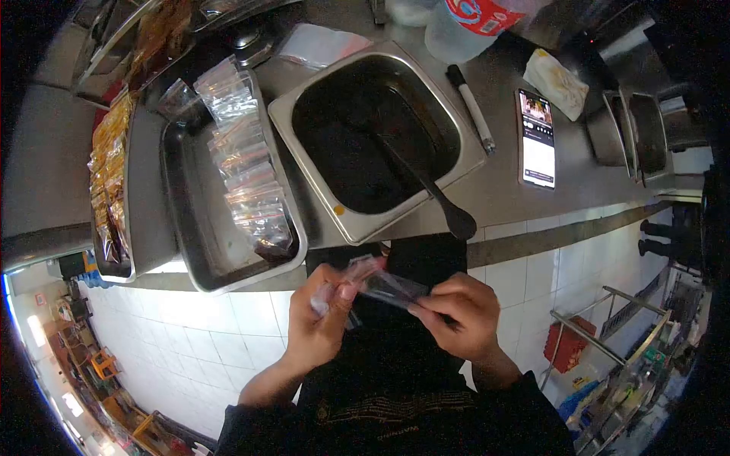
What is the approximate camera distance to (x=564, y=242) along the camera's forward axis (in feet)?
3.963

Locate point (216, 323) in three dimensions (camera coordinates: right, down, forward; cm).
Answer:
(-97.9, 66.6, 126.7)

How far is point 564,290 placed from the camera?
43.89 inches

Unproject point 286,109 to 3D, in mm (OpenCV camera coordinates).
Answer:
(-77, -119, 211)

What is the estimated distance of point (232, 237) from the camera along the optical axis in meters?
0.315

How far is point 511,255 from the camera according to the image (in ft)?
3.658

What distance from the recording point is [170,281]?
1.340 metres

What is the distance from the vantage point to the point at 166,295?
1.205 metres

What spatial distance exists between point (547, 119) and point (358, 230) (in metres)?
0.380

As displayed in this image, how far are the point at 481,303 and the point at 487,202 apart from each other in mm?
162

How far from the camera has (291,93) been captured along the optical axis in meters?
0.212

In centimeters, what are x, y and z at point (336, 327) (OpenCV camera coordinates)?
(-2.5, 10.2, 21.8)

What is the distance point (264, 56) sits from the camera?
0.948 feet

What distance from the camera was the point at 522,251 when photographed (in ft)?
3.695
